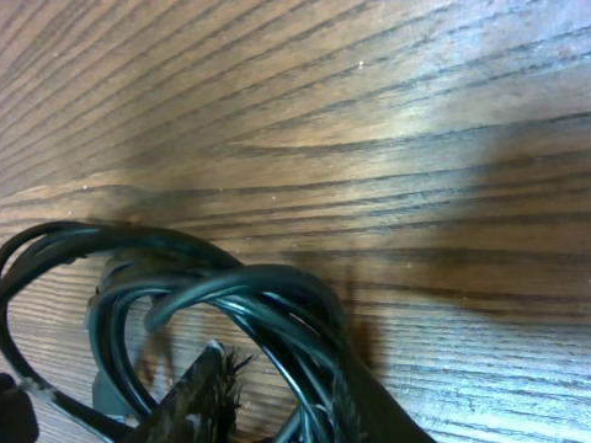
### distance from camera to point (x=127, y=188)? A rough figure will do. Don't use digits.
Sixteen centimetres.

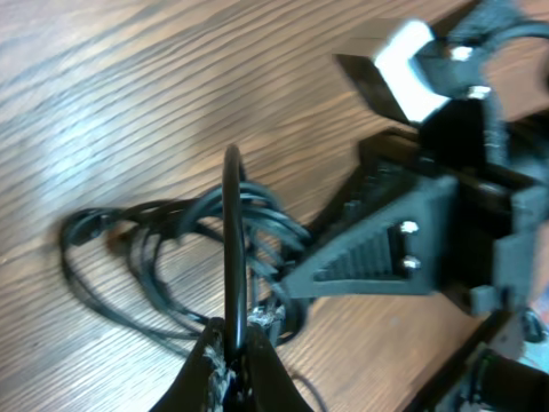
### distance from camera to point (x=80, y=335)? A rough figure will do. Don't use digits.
Twenty-five centimetres.

